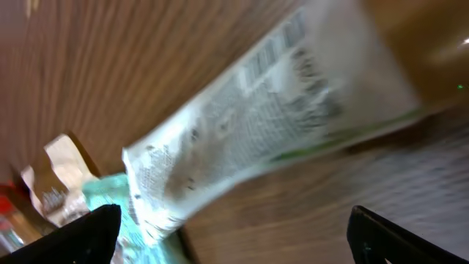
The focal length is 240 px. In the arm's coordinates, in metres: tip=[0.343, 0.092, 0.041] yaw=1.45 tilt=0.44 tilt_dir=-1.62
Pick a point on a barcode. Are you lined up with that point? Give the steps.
Barcode: pixel (262, 61)
Where the gripper would land: (271, 156)
Error right in the picture ≈ -0.007 m
Error up in the picture ≈ 0.054 m
Picture right, in the arm's axes = (cos(yaw), sin(yaw)) = (cos(1.45), sin(1.45)) = (0.121, 0.993)
Picture up, in the arm's axes = (-sin(yaw), cos(yaw)) = (-0.993, 0.121)
Move = error right × picture right + error up × picture up = -0.007 × (0.121, 0.993) + 0.054 × (-0.993, 0.121) = (-0.054, 0.000) m
Goal = tip + move = (0.343, 0.092) + (-0.054, 0.000) = (0.289, 0.092) m
Length of the move = √((-0.054)² + 0.000²) = 0.054 m
Lined up (within 0.02 m)? 0.054 ≥ 0.02, so no
